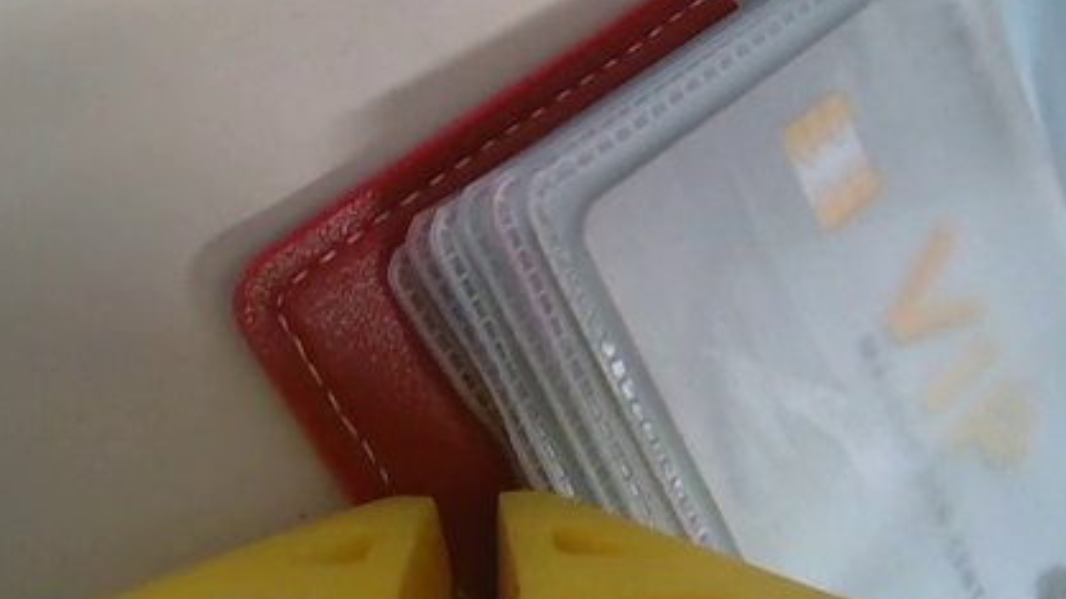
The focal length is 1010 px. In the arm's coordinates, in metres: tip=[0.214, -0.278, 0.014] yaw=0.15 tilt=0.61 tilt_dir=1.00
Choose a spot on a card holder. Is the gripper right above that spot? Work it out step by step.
Card holder: at (360, 363)
Where the gripper would land: (456, 539)
Offset right in the picture: about -0.010 m
Offset up in the picture: about 0.018 m
Picture right, in the arm's axes = (cos(yaw), sin(yaw)) = (cos(0.15), sin(0.15)) = (0.989, 0.149)
Picture up, in the arm's axes = (-sin(yaw), cos(yaw)) = (-0.149, 0.989)
Move = offset right * picture right + offset up * picture up = -0.010 * (0.989, 0.149) + 0.018 * (-0.149, 0.989) = (-0.013, 0.016) m
Target = tip + move = (0.214, -0.278) + (-0.013, 0.016) = (0.201, -0.262) m
Length of the move = sqrt((-0.013)^2 + 0.016^2) = 0.021 m
Lined up (within 0.02 m)? 0.021 >= 0.02, so no
